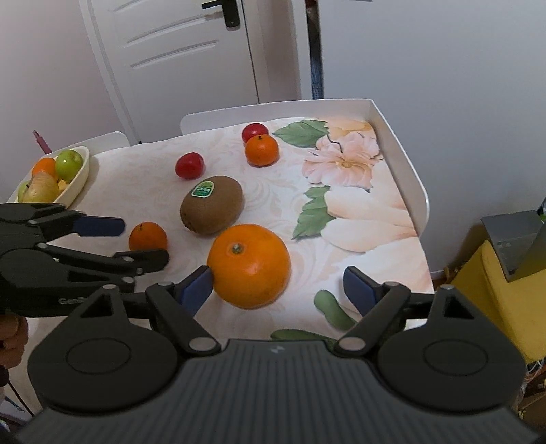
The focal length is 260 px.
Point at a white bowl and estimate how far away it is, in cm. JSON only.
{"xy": [74, 187], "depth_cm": 28.2}
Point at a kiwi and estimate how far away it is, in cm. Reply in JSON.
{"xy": [213, 204], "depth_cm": 20.7}
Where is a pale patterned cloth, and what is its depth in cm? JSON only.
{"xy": [133, 184], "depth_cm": 29.7}
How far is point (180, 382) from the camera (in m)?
0.041
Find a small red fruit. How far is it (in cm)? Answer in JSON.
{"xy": [190, 165], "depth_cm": 27.6}
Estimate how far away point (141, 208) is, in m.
0.263
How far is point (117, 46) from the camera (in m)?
0.911
